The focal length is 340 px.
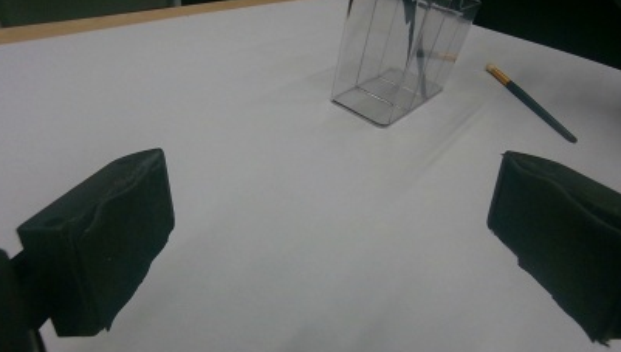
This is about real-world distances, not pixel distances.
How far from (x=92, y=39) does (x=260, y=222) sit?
0.293 meters

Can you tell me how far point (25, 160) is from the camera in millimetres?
193

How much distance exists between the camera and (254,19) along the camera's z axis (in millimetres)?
448

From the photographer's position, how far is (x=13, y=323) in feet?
0.148

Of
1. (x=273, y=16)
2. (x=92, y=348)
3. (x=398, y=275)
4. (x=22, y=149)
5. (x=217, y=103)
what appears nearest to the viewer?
(x=92, y=348)

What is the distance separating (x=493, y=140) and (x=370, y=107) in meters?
0.108

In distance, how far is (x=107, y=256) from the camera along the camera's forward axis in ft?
0.209

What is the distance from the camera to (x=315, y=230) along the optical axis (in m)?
0.183

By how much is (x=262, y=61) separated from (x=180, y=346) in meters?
0.287

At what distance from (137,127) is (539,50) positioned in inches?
23.05

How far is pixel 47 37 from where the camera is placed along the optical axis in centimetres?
32.0

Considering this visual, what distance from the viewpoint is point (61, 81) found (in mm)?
264

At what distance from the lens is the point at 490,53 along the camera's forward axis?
0.477 meters

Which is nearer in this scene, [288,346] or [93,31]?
[288,346]

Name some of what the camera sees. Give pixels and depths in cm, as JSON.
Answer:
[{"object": "box", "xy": [400, 55], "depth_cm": 25.3}]

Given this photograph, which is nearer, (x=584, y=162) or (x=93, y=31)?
(x=584, y=162)

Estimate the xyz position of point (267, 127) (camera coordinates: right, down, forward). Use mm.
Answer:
(-33, -36, 253)

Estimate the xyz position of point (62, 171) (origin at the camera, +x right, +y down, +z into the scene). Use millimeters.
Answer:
(-143, -3, 190)
